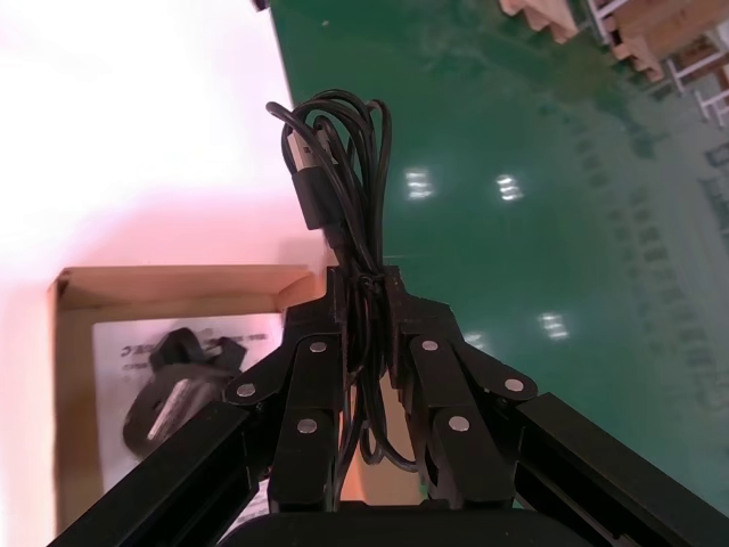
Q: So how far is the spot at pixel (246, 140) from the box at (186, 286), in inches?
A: approx 7.1 inches
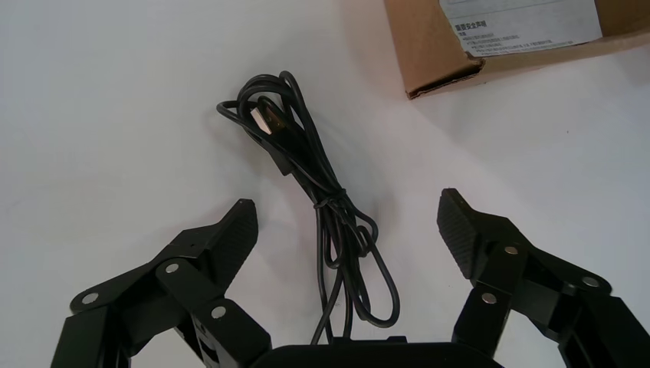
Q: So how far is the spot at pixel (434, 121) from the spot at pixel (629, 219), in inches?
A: approx 7.8 inches
